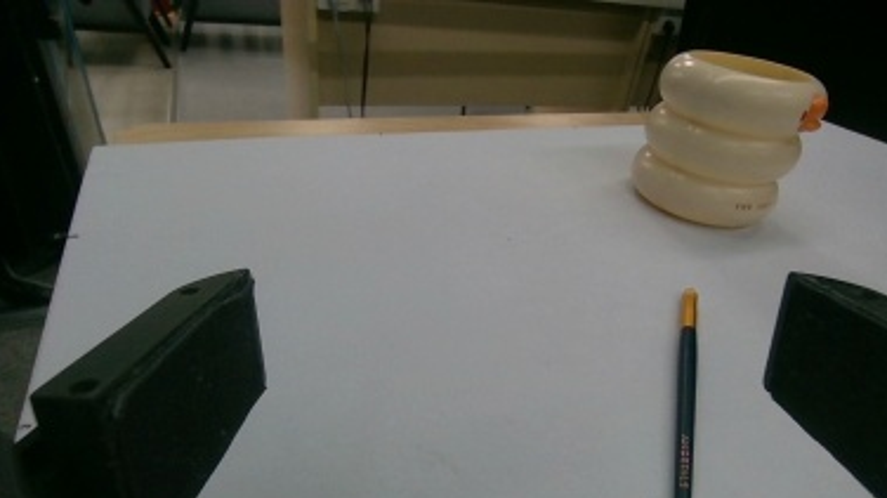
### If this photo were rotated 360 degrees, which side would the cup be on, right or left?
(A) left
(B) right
(B) right

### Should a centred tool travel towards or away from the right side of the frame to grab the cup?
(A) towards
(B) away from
(A) towards

